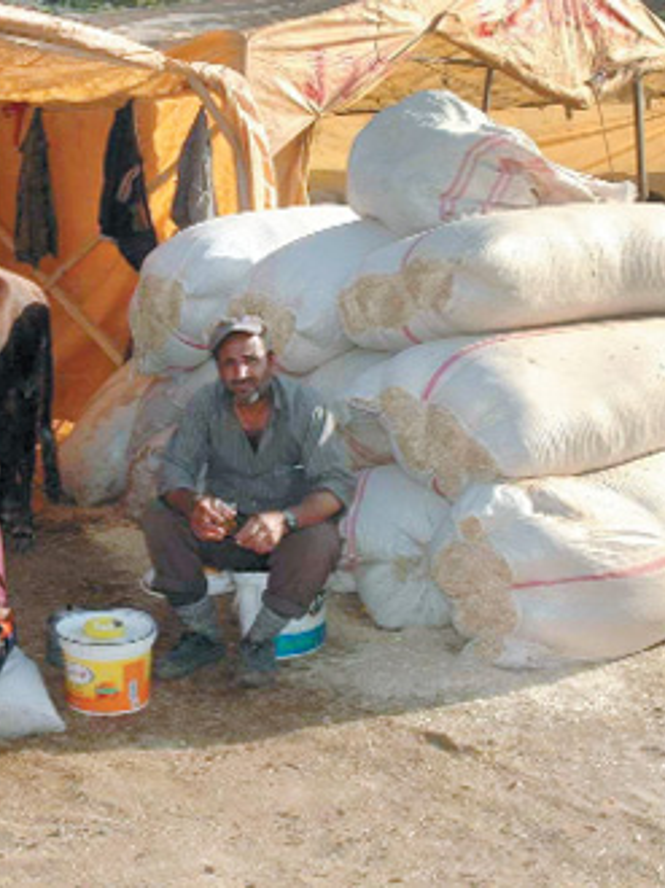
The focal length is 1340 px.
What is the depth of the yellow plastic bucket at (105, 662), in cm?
396.3
